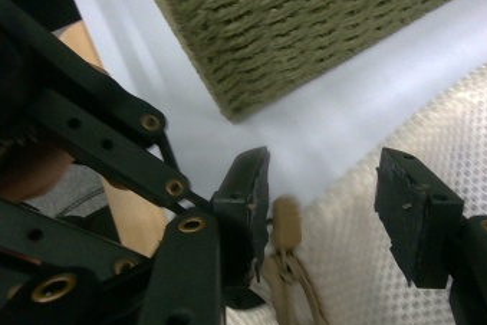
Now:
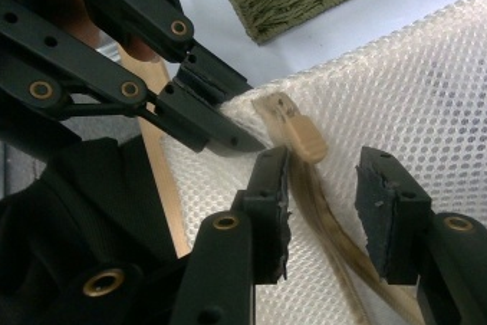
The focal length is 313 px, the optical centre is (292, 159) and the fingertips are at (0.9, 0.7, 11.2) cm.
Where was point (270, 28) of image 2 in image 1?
[245, 107]
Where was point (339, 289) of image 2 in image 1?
out of view
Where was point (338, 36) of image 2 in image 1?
[312, 113]
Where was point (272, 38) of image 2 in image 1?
[246, 116]
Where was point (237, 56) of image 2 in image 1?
[211, 137]
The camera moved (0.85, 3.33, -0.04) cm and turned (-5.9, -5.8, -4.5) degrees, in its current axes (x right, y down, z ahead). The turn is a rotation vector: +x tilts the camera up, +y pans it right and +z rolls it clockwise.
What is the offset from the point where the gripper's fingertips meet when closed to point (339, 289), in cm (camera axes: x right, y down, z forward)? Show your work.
Same point in image 1: out of view, so can't triangulate
Estimated depth: about 14.6 cm
Right of the camera = (x - centre x) * depth / focal length = (339 - 292) * 14.6 / 313 = 2.2 cm
Down from the camera = (y - centre y) * depth / focal length = (289 - 159) * 14.6 / 313 = 6.1 cm
From the fingertips = (right, down, depth) - fingertips = (2.2, 6.1, 14.6) - (0.9, 0.7, 11.2) = (1.3, 5.4, 3.4) cm
Would closing now pinch that exact spot? no
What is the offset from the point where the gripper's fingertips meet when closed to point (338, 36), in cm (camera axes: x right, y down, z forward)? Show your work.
Same point in image 1: (312, 113)
Lens distortion: small
With the camera's turn undone = (312, 113) rotated by (5.9, 5.8, 4.5) degrees = (350, 82)
Shift in y = 82 - 36 = 46 px
Pixels from centre = 82 - 159 = -77 px
Depth = (focal length * move down - pixels from centre * move ahead) / shift = (313 * 3.33 - (-77) * (-0.04)) / 46 = (1042.29 - 3.08) / 46 = 1039.21 / 46 = 22.6 cm
Right of the camera = (x - centre x) * depth / focal length = (338 - 292) * 22.6 / 313 = 3.3 cm
Down from the camera = (y - centre y) * depth / focal length = (36 - 159) * 22.6 / 313 = -8.9 cm
From the fingertips = (right, down, depth) - fingertips = (3.3, -8.9, 22.6) - (0.9, 0.7, 11.2) = (2.4, -9.6, 11.4) cm
Would closing now pinch that exact spot? no
